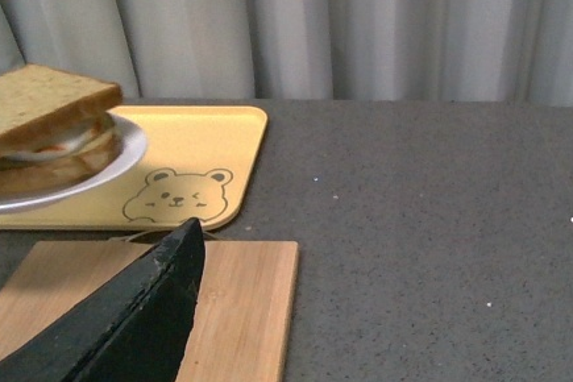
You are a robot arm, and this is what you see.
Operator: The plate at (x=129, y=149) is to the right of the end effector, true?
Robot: no
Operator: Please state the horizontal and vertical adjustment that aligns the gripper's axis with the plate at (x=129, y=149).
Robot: left: 8.0 inches and down: 6.8 inches
